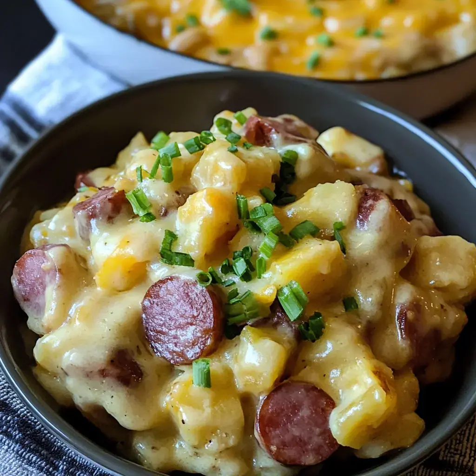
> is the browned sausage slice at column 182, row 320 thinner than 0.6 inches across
nope
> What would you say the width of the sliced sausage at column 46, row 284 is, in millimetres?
approximately 31 millimetres
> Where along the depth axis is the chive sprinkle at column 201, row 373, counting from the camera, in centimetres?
approximately 30.9 centimetres
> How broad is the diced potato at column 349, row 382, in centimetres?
approximately 2.1 centimetres
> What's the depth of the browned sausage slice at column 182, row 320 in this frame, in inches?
approximately 12.6 inches
